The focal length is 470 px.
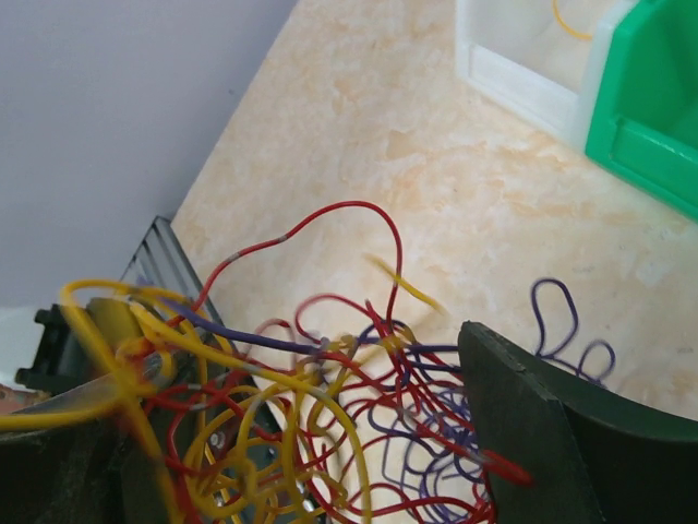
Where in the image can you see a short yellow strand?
(563, 25)

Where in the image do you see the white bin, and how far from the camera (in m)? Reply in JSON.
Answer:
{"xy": [521, 76], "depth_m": 0.270}

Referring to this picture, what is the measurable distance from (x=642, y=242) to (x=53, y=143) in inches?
25.54

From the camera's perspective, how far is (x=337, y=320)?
377 mm

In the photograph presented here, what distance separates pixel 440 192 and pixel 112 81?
1.558 feet

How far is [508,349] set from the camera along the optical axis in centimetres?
11.5

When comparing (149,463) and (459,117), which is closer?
(149,463)

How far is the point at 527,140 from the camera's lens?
1.004 ft

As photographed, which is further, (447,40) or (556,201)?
(447,40)

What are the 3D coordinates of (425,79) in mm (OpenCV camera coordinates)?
(64, -152, 393)

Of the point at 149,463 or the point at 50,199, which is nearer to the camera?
the point at 149,463

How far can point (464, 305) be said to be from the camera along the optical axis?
0.301 meters

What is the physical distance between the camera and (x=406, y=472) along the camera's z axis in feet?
0.957

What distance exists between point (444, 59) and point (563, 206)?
0.179 meters

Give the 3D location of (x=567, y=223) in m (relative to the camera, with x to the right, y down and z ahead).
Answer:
(0.127, -0.022, 0.270)

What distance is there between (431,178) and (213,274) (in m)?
0.282

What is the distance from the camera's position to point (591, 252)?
0.838ft

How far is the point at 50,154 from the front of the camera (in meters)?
0.601

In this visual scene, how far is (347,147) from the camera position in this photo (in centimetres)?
43.8
